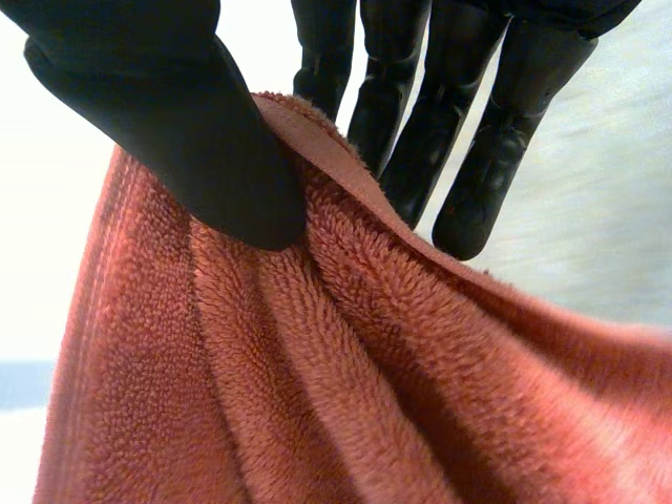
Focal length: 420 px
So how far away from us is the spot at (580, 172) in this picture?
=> 58.6 cm
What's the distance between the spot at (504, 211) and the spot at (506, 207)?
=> 0.7 cm
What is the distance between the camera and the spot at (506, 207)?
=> 64.7 cm
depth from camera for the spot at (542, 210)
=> 61.0 cm
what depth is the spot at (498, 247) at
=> 64.3 cm
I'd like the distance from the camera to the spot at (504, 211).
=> 64.7 cm
